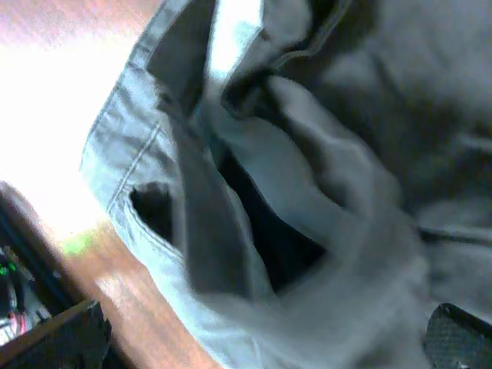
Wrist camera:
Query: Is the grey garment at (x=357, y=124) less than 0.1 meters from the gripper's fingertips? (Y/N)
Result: N
